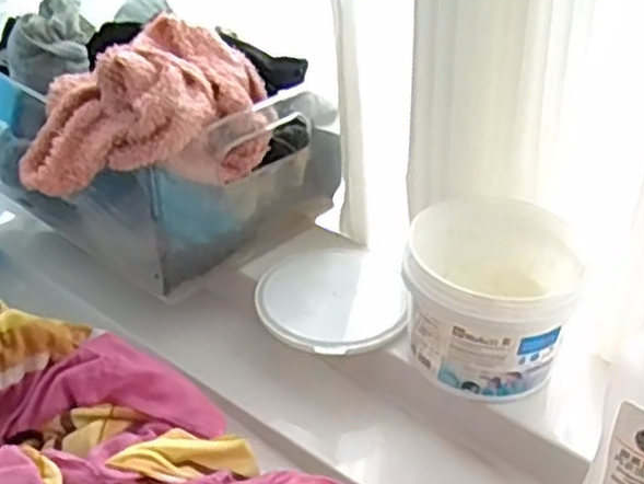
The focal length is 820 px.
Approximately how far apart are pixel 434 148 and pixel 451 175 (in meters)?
0.024

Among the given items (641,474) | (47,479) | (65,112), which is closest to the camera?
(47,479)

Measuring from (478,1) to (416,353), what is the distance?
0.239 meters

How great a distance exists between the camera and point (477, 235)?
2.041 feet

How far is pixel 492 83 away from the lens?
0.557 meters

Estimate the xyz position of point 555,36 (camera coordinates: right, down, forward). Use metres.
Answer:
(0.145, -0.127, 0.519)

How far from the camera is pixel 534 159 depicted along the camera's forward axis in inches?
22.91

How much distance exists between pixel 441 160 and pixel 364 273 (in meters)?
0.139

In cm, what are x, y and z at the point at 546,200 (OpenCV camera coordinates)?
(16.0, -2.9, 58.7)

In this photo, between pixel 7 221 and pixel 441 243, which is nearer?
pixel 441 243

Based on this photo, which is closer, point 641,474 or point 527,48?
point 641,474

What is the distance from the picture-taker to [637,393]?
16.92 inches

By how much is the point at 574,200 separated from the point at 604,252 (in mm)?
41

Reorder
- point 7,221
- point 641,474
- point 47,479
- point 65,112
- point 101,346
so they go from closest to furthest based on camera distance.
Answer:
point 47,479, point 641,474, point 101,346, point 65,112, point 7,221

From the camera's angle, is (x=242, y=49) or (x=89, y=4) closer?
(x=242, y=49)

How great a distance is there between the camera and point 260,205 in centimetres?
70.9

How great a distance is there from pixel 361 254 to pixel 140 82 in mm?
256

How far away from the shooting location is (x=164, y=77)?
1.819 ft

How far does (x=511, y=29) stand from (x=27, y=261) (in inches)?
21.36

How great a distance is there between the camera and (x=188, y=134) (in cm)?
55.9

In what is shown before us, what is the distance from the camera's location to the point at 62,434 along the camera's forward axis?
1.672 ft

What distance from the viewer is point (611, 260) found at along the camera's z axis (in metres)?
0.561

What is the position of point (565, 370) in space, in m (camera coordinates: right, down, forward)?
(0.182, 0.096, 0.607)
